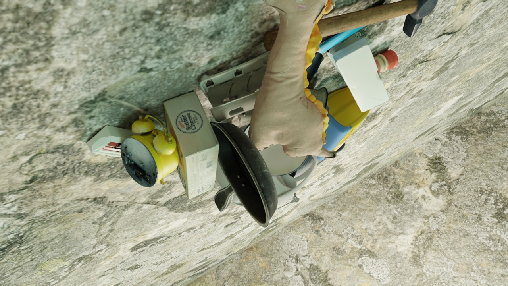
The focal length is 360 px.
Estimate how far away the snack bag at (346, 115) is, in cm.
92.2
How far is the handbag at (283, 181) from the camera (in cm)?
75.7
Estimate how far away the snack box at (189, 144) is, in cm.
64.2
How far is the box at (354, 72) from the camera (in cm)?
72.6
